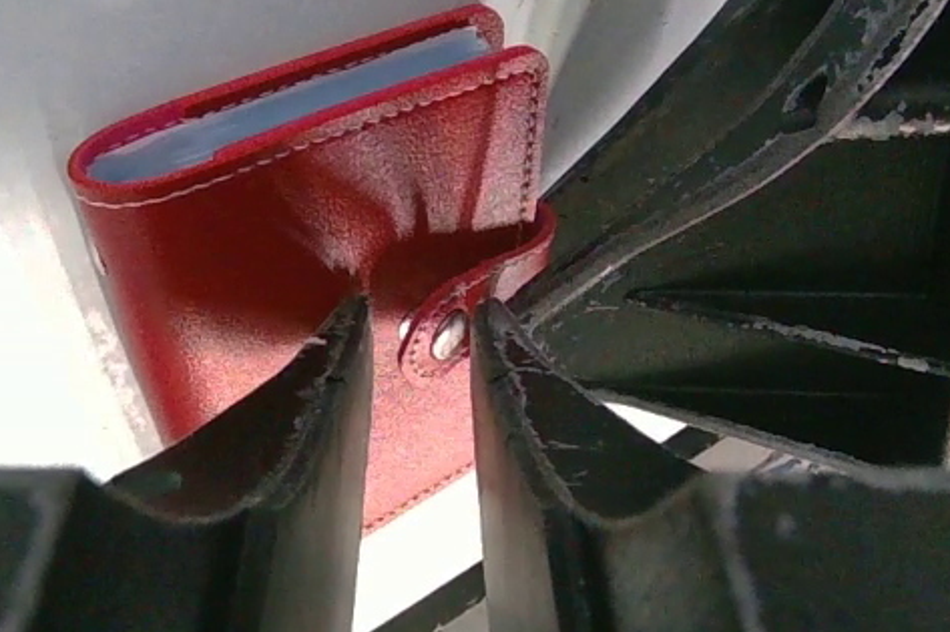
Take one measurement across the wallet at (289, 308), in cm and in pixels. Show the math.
Physical span ~ 8.1 cm
Opposite edges: (133, 361), (550, 222)
Span in pixels = sqrt((550 - 133)**2 + (361 - 222)**2) = 440 px
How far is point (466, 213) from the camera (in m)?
0.154
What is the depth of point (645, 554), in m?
0.043
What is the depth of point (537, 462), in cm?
7.7
